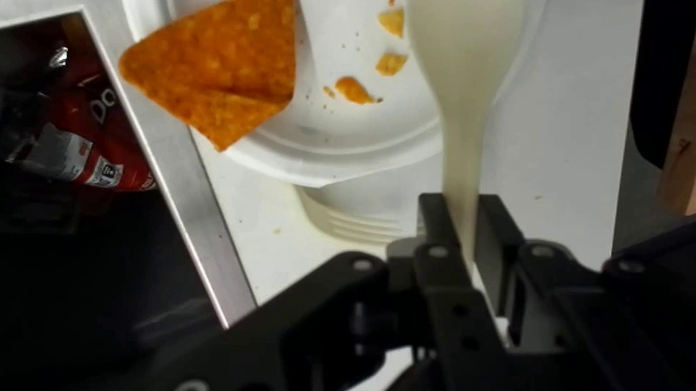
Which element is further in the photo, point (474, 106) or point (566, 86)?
point (566, 86)

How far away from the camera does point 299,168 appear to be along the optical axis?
0.676 feet

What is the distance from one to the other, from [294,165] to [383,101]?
0.147 feet

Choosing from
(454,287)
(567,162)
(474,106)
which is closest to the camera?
(454,287)

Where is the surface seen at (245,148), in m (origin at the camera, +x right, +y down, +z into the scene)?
(-0.038, -0.017, 0.196)

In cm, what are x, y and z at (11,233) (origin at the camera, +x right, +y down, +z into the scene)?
(-32.7, 3.7, 52.6)

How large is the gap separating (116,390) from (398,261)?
42.1cm

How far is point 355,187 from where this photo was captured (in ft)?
0.771

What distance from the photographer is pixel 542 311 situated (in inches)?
4.30

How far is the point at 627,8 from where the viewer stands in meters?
0.228

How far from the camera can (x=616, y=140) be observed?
266mm

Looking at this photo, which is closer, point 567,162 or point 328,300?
point 328,300

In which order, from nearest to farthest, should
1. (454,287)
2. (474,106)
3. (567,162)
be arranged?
(454,287) < (474,106) < (567,162)

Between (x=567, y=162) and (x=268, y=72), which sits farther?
(x=567, y=162)

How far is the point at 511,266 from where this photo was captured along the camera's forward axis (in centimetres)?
13.4

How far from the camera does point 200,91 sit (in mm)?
176

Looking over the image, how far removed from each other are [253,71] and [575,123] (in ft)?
0.525

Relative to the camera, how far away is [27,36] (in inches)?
17.98

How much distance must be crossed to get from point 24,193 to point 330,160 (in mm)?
460

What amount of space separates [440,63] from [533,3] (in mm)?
73

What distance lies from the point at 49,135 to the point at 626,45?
1.289 ft

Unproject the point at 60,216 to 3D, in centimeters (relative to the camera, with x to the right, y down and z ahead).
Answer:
(-29.1, 2.1, 54.6)

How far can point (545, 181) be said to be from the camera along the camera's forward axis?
0.876 ft
